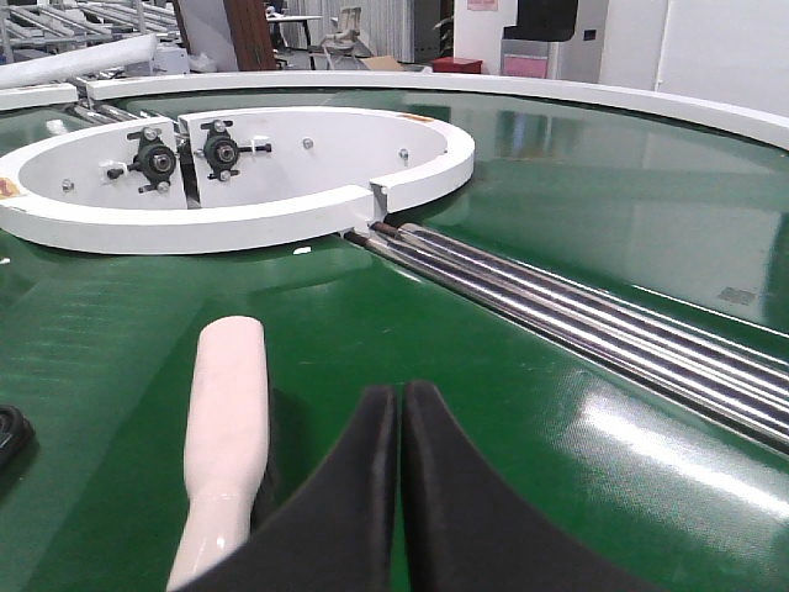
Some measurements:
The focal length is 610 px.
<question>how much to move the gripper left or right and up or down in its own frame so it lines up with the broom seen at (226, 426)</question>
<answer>7.7 centimetres left and 9.5 centimetres down</answer>
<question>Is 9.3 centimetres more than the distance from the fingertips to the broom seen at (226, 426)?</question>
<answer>no</answer>
